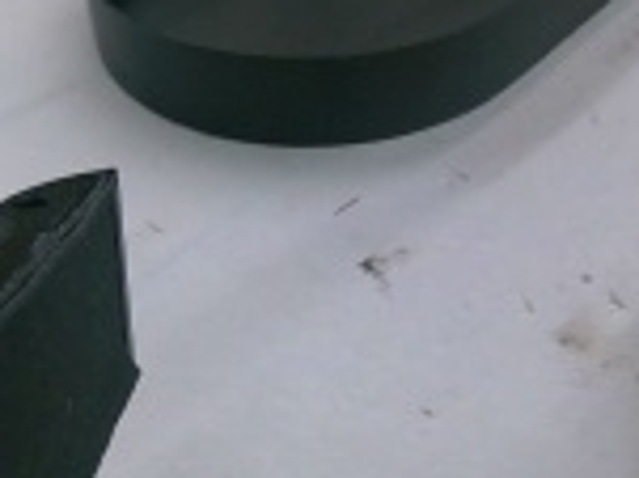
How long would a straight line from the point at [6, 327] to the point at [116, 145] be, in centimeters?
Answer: 20cm
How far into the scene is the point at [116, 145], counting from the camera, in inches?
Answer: 11in
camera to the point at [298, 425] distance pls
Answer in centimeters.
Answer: 20cm
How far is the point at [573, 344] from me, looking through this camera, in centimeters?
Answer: 21cm
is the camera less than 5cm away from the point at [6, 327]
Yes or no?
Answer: No
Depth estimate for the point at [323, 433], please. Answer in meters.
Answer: 0.19m
